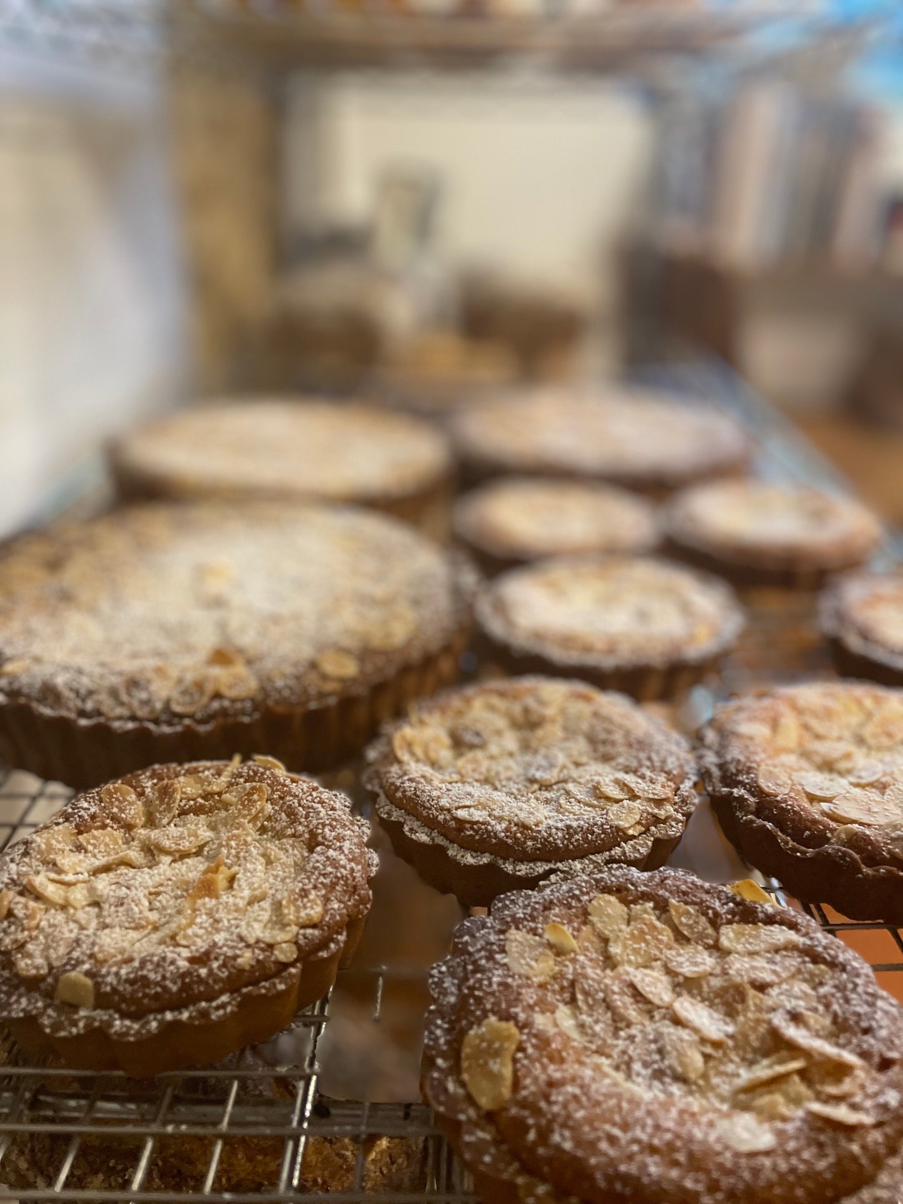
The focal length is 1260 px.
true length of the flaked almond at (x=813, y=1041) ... 2.1 cm
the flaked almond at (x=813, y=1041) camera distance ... 27.0 cm
